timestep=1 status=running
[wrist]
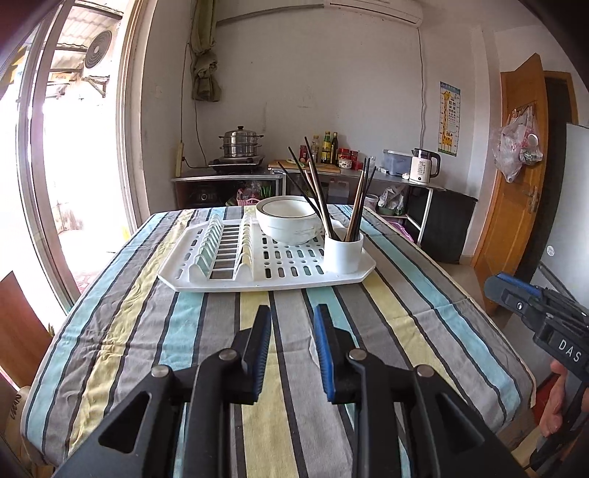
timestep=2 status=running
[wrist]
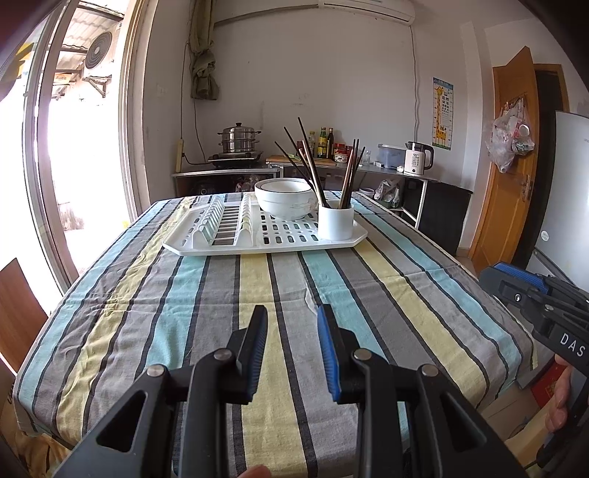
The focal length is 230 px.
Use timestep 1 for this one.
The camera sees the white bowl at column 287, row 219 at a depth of 0.411 m.
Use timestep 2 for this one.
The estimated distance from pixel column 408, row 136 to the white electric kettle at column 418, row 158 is 0.501 m.
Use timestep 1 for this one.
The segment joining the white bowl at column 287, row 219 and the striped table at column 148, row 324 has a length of 0.295 m.
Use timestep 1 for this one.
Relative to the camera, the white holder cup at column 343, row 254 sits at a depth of 0.364 m.
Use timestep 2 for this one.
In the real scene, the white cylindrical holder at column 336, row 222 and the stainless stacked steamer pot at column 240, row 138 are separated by 1.277 m, point to point.
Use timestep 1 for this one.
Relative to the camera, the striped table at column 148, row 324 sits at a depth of 0.264 m.
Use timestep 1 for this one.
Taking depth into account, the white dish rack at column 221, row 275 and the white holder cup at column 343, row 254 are 0.207 m apart.
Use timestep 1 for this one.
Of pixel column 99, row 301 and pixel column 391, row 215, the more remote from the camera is pixel column 391, row 215.
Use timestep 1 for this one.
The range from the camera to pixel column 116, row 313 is 0.269 m.
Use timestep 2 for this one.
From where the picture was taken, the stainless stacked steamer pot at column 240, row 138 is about 1.361 m away.
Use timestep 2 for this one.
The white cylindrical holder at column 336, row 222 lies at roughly 0.394 m from the camera.
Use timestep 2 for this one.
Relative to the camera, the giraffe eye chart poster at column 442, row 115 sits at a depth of 1.398 m.
